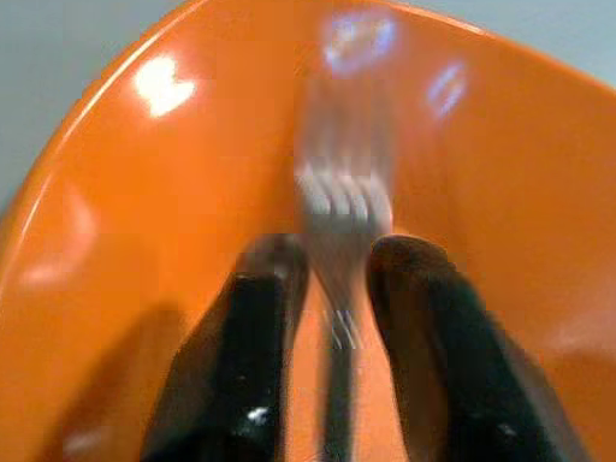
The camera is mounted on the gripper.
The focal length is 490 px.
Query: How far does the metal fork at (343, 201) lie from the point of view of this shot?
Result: 13.1 cm
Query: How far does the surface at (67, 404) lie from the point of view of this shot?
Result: 8.5 cm
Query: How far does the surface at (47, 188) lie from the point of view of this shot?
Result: 9.2 cm
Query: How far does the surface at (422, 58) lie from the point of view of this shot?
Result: 14.3 cm
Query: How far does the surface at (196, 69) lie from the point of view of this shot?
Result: 11.5 cm
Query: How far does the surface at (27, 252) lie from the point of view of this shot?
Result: 8.6 cm
